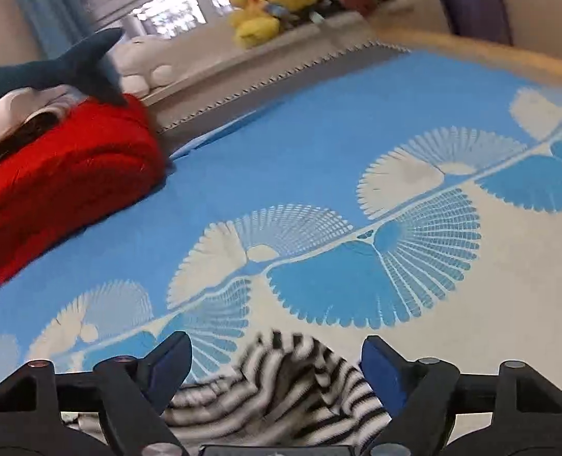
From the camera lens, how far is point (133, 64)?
1237mm

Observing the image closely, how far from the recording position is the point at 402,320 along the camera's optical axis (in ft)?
1.16

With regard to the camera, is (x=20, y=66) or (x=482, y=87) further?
(x=20, y=66)

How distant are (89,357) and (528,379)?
1.803 ft

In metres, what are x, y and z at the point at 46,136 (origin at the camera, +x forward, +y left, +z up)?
(0.826, 0.587, 0.239)

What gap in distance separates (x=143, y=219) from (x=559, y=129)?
0.80m

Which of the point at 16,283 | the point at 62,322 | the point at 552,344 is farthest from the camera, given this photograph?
the point at 16,283

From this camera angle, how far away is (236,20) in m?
1.33

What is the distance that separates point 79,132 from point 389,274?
785 millimetres

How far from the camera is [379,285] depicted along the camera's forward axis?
0.40 m

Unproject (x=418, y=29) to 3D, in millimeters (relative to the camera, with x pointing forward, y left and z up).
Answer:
(1196, -489, 717)

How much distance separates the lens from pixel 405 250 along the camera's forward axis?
42.6 cm

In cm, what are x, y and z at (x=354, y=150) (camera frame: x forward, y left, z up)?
(66.7, -13.0, 13.7)

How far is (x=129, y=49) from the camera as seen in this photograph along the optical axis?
1.23 m

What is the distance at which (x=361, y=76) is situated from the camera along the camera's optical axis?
1.00 metres

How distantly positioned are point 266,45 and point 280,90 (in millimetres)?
240

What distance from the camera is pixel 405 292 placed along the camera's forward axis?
1.243 feet

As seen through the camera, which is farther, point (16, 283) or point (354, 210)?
point (16, 283)

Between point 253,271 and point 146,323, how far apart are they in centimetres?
16.7

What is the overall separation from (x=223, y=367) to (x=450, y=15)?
1264mm

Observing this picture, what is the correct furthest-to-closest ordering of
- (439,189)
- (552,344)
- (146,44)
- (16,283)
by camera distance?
(146,44) → (16,283) → (439,189) → (552,344)

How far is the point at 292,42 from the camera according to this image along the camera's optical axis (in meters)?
1.27
